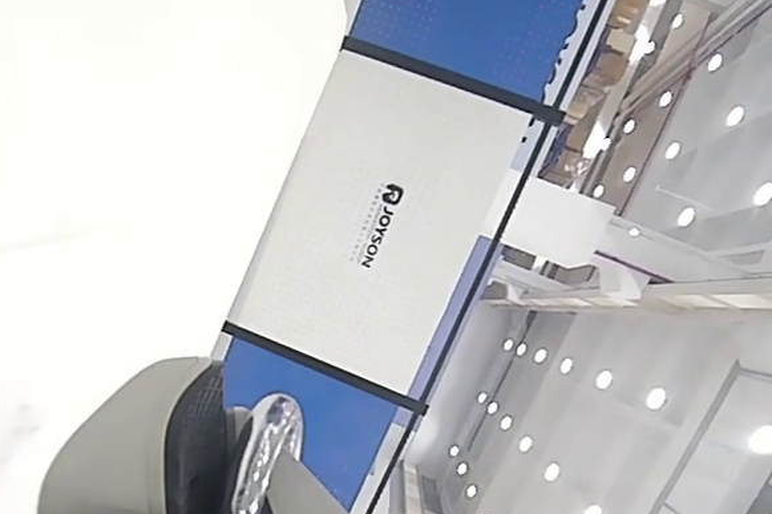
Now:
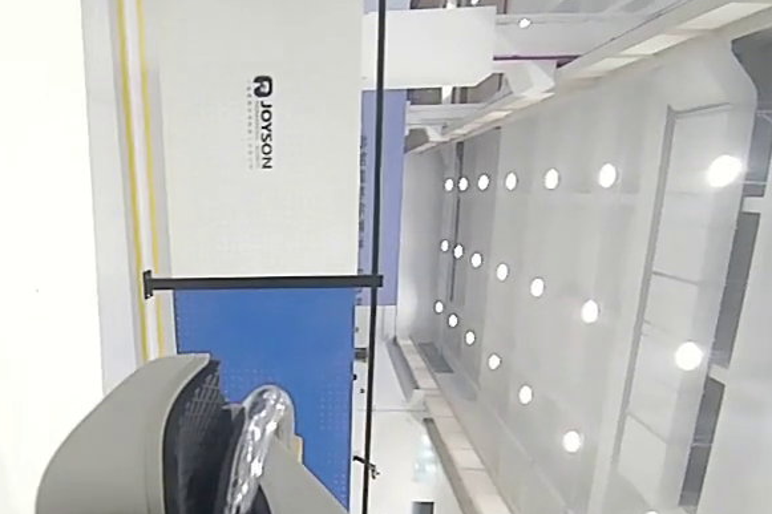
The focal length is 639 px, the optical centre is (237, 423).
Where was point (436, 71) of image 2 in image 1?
[538, 240]
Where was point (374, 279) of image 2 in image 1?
[419, 406]
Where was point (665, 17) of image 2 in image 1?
[764, 281]
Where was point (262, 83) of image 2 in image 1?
[392, 191]
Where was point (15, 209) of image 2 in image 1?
[205, 240]
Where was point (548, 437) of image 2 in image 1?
out of view
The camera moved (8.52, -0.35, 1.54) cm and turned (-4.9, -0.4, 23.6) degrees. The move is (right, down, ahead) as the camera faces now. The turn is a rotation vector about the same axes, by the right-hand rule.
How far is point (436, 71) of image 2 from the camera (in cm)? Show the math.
Same point in image 1: (538, 240)
Lens distortion: small
With the camera's turn undone = (538, 240) rotated by (4.9, 0.4, -23.6) degrees = (441, 68)
Disparity in x = 441 - 436 = 5 px, too small to triangulate
Depth by eye ≈ 979.7 cm
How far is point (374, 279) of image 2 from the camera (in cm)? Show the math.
Same point in image 1: (419, 406)
Lens distortion: small
With the camera's turn undone = (419, 406) rotated by (4.9, 0.4, -23.6) degrees = (392, 279)
Disparity in x = 392 - 374 = 18 px
Pixels from centre = 392 - 237 = 155 px
Depth = (focal length * move right - pixels from centre * move ahead) / disparity = (639 * 8.52 - 155 * 1.54) / 18 = (5444.28 - 238.7) / 18 = 5205.58 / 18 = 289.2 cm
